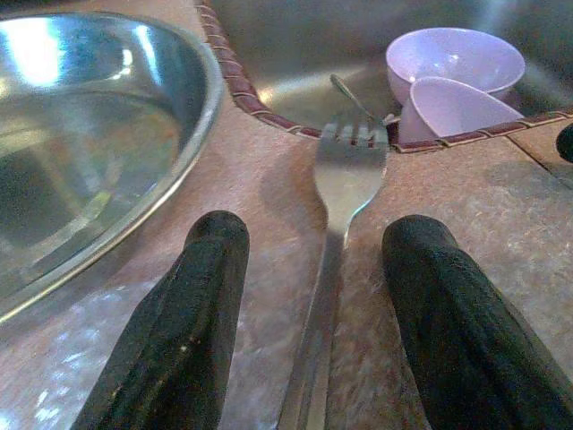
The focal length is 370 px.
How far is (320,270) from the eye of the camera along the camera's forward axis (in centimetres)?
11.1

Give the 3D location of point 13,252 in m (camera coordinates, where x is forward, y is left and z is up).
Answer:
(0.124, 0.096, -0.013)

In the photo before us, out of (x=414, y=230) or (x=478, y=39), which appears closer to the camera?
(x=414, y=230)

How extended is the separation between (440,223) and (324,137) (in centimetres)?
5.6

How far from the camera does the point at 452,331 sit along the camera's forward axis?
0.07 m

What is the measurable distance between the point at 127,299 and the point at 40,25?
0.429ft

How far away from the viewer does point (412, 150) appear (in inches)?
5.78

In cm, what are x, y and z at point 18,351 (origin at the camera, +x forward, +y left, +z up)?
(9.9, 7.6, -3.8)

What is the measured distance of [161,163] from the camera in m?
0.15

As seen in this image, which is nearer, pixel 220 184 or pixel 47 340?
pixel 47 340

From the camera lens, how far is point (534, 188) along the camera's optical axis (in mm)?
130

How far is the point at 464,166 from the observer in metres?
0.14

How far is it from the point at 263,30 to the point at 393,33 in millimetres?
164

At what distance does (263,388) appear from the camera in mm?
89

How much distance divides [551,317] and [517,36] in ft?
1.53

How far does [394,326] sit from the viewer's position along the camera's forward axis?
0.321 feet

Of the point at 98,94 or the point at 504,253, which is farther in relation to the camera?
the point at 98,94
